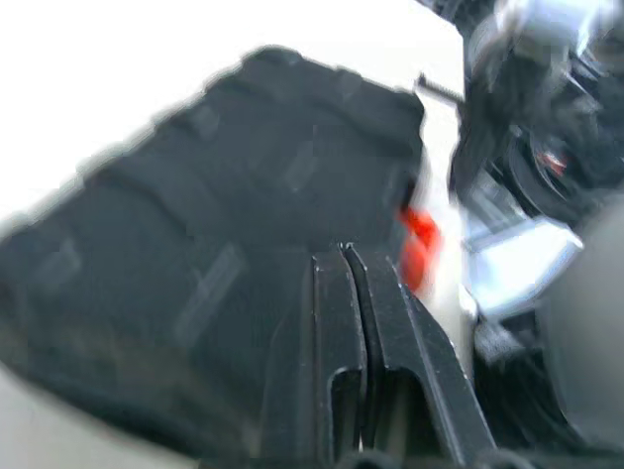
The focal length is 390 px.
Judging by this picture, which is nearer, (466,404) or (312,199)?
(466,404)

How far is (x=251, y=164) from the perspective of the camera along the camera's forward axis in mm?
224

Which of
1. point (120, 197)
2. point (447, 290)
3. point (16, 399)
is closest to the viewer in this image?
point (16, 399)

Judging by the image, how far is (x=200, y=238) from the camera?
175mm

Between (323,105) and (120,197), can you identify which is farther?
(323,105)

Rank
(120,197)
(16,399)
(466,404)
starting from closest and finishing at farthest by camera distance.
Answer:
1. (466,404)
2. (16,399)
3. (120,197)

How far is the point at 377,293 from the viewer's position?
0.226 ft

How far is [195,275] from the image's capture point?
15.8 centimetres

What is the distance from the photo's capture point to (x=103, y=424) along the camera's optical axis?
0.461 feet

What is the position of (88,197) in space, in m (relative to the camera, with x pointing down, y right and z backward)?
(-0.016, -0.099, -0.172)

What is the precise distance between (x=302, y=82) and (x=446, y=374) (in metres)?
0.28

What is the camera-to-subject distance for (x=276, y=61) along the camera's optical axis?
31.0 cm

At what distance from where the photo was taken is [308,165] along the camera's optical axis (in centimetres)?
23.9

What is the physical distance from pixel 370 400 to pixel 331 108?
0.26m

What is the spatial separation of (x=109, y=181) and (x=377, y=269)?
15.4 cm

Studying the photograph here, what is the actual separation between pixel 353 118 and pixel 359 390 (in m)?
0.25

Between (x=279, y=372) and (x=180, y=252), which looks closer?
(x=279, y=372)

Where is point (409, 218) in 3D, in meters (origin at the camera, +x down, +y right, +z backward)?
(-0.010, 0.059, -0.238)

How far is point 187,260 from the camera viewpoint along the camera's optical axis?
163 mm

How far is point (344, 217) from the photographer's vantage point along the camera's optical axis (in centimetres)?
21.5

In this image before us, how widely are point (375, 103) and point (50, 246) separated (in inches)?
9.42

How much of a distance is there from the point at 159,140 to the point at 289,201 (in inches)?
3.11

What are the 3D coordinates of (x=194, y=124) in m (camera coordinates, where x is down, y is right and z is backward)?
(-0.066, -0.070, -0.232)
